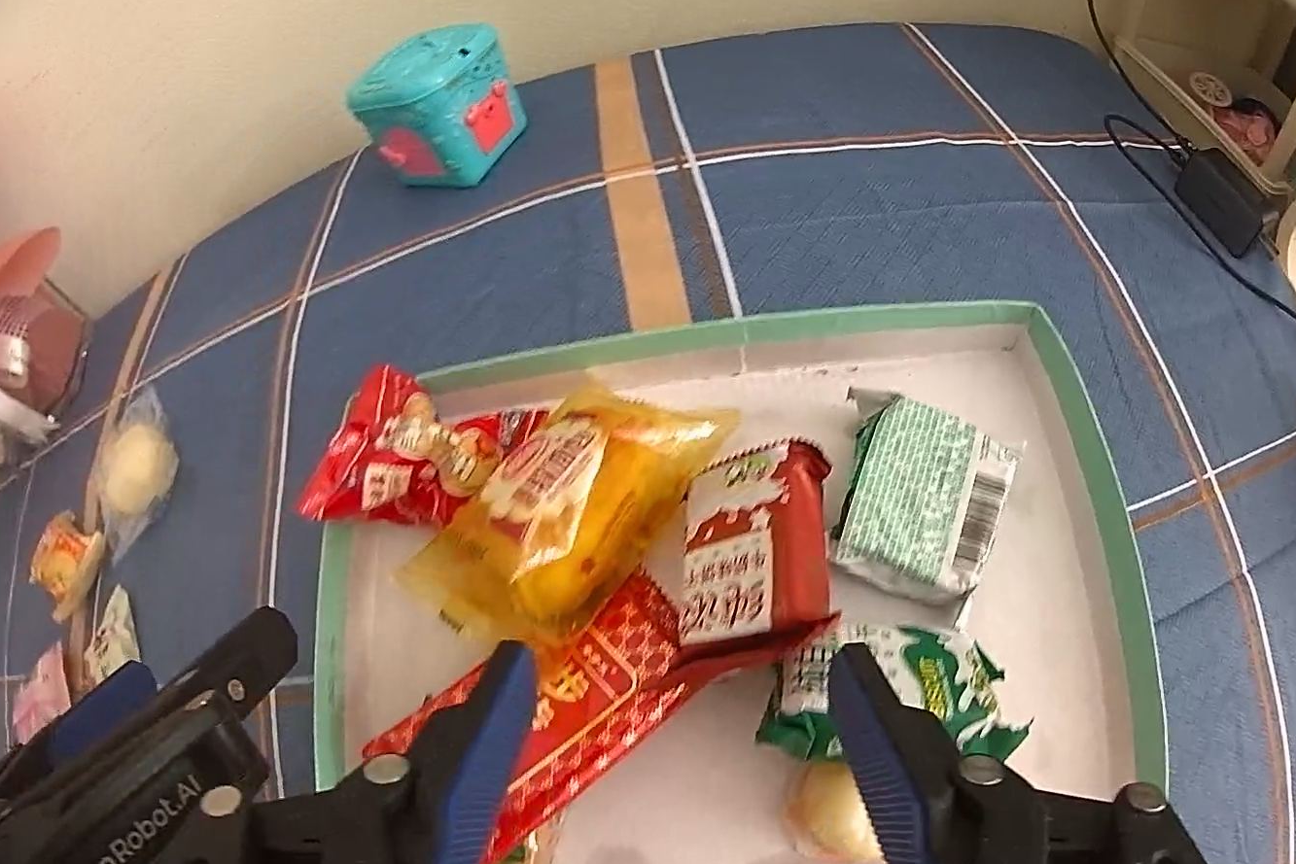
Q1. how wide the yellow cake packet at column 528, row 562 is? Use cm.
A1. I'd put it at 5.4cm.

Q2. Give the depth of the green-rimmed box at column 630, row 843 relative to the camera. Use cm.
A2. Approximately 17.9cm.

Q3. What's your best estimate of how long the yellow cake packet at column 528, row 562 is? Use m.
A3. close to 0.096m

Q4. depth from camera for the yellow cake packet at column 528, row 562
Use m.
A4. Depth: 0.162m.

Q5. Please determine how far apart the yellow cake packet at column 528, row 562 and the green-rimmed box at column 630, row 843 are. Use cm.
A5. About 10.5cm.

